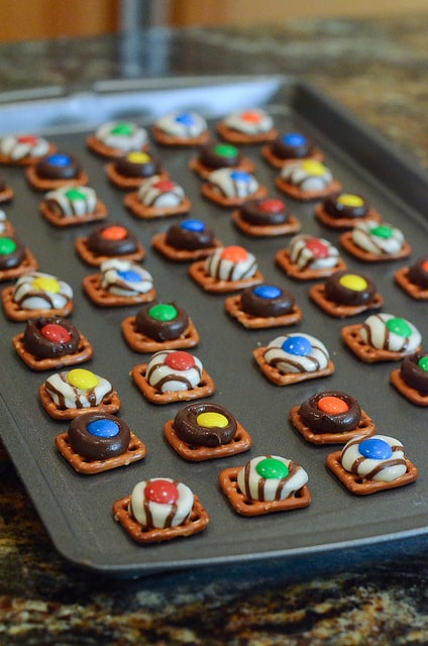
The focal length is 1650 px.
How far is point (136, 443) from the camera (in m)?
0.65
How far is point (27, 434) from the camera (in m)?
0.65
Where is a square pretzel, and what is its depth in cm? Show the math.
Pixel: (161, 533)
Edge pixels: (114, 519), (207, 524)
Apparent size = sqrt((207 - 114)**2 + (524 - 519)**2) = 93 px
Physical size ~ 3.4 cm
Depth = focal length * physical size / apparent size = 1650 * 3.4 / 93 = 60.3 cm
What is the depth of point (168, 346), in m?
0.71
